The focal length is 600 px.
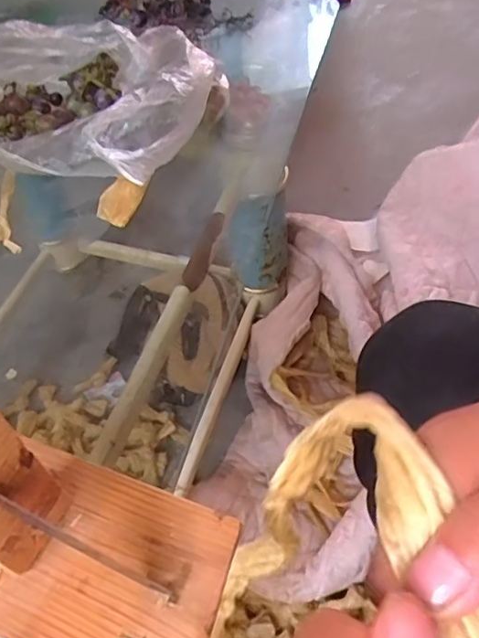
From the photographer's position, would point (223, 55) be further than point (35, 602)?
Yes

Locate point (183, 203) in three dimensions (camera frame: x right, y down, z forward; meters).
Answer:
(-0.082, -0.169, 0.866)

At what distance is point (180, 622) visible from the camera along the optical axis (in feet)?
0.91

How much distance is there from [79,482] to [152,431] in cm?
51.4

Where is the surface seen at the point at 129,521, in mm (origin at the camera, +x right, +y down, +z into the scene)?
(-55, 101, 305)

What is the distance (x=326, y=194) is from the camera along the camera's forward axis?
1166mm

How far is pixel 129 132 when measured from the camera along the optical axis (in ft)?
1.67

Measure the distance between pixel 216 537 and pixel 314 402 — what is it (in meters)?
0.54

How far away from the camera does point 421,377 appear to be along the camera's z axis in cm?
43.0

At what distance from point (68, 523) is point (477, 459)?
0.21 metres

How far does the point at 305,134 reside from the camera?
3.895 ft

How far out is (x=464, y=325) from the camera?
0.41 meters

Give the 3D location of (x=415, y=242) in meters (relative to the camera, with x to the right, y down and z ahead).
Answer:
(0.259, -0.113, 0.880)

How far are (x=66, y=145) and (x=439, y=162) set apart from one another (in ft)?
2.10

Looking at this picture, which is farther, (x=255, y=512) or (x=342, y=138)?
(x=342, y=138)

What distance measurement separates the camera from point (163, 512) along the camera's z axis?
0.31 m

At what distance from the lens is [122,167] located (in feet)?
1.40

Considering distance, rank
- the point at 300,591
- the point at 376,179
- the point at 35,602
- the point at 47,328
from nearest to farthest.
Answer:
the point at 35,602, the point at 300,591, the point at 47,328, the point at 376,179

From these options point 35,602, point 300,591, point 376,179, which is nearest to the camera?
point 35,602

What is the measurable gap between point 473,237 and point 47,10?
668mm

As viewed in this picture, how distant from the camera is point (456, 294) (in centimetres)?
82.8

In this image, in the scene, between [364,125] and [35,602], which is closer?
[35,602]

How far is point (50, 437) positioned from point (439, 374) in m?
0.56
